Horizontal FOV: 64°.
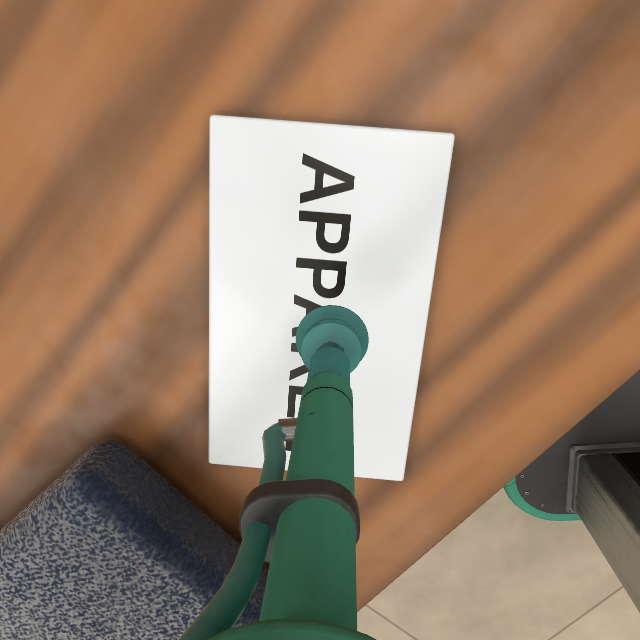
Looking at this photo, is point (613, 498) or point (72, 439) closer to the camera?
point (72, 439)

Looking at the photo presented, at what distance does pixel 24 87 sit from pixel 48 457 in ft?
0.71

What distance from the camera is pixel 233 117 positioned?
249mm

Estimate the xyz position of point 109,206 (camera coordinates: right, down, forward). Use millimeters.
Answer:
(-112, -60, 272)

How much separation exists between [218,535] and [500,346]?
8.07 inches

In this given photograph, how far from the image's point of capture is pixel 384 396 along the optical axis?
0.29m

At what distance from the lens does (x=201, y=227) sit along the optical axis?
273 millimetres

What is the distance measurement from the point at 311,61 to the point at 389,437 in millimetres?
206

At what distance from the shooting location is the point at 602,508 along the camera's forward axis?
820 millimetres

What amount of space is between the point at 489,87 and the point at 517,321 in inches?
4.76

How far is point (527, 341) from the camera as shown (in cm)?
28.5

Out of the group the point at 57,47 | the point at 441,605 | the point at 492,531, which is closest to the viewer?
the point at 57,47

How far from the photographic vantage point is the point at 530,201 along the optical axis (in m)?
0.26

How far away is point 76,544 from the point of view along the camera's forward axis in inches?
11.13

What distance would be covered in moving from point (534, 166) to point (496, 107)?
35 millimetres

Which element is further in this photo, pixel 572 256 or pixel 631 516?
pixel 631 516

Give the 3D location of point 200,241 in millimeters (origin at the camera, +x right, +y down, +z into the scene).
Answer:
(-64, -42, 275)

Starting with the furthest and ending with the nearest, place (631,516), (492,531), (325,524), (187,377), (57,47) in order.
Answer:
(492,531) > (631,516) > (187,377) > (57,47) > (325,524)

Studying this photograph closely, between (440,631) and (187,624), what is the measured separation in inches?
53.62

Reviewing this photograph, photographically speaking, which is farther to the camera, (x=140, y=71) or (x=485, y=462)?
(x=485, y=462)

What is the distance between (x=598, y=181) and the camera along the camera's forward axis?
25.6cm

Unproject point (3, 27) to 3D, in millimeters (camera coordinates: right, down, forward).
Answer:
(-152, -141, 246)

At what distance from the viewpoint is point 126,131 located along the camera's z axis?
259 millimetres
